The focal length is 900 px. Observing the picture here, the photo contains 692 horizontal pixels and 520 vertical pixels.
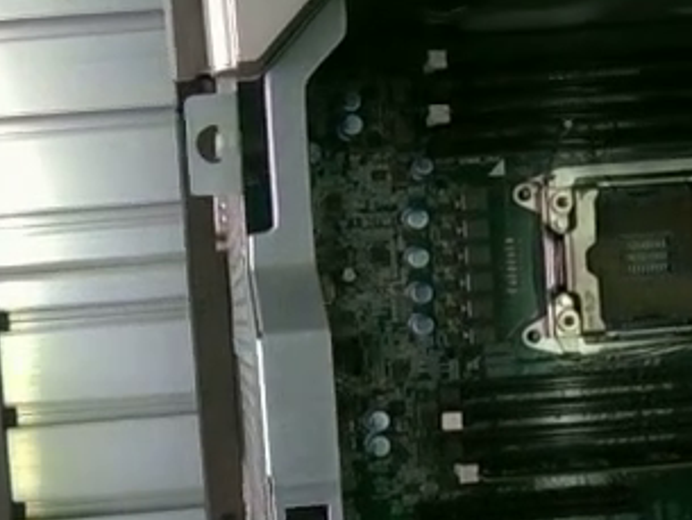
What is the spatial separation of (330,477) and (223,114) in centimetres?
9.0

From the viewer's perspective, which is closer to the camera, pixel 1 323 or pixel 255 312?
pixel 255 312

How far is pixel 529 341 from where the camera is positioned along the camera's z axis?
36.3cm

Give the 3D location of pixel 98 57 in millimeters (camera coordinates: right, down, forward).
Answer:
(-101, -82, 363)

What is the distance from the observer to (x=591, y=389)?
365mm

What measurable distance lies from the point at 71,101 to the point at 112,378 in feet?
0.375

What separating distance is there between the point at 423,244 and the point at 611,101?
93mm

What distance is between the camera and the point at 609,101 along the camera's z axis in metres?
0.373

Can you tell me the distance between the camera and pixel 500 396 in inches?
14.14

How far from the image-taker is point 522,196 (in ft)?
1.203

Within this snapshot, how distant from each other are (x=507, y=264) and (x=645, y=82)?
89 mm

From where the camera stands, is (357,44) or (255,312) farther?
(357,44)

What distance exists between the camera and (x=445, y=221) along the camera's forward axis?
1.186ft

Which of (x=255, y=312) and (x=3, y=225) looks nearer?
(x=255, y=312)

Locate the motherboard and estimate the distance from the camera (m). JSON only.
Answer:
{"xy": [586, 477], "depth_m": 0.363}

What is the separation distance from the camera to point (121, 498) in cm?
35.3

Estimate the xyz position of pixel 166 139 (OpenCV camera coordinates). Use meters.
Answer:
(-0.073, -0.049, 0.364)

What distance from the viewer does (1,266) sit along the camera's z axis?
1.156 ft
